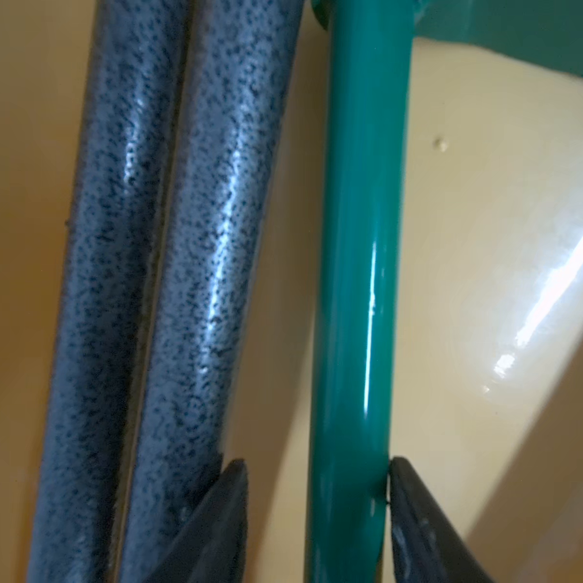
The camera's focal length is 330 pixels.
How far vertically does the speckled grey shaft at (141, 29) sit from the gripper's forward line, in the gripper's own frame in meters? Return JSON. Count down as positive.
Answer:
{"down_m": -0.104}
Does the end effector need a leftward or rightward shift to align with the speckled grey shaft at (141, 29)? Return JSON.
Answer:
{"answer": "left"}
remaining TCP advance to the speckled grey shaft at (141, 29) in meters? Return JSON.
Answer:
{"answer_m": 0.029}
